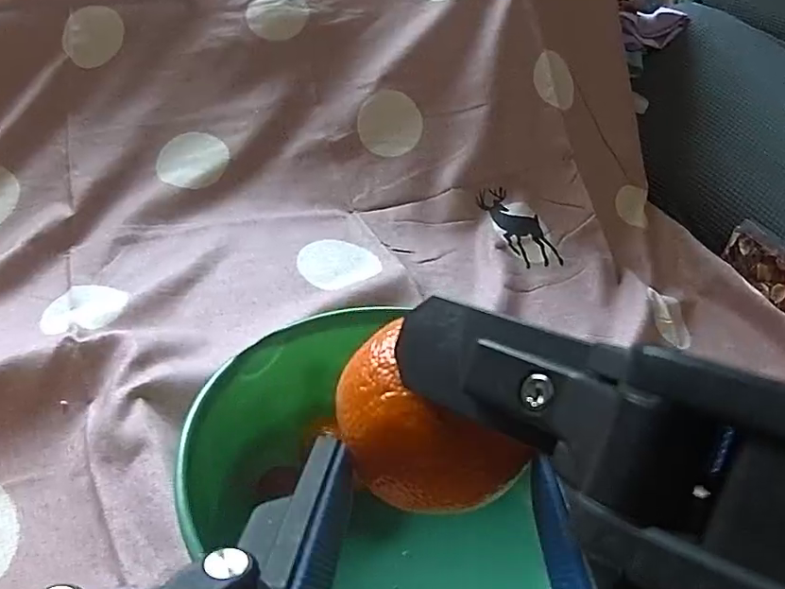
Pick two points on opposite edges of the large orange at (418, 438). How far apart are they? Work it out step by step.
Real size ≈ 4.0 cm
Endpoints: (346, 364), (483, 504)
Size in pixels = √((483 - 346)² + (504 - 364)²) = 196 px
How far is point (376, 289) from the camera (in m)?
0.421
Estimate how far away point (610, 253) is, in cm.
57.9
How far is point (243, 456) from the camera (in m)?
0.261
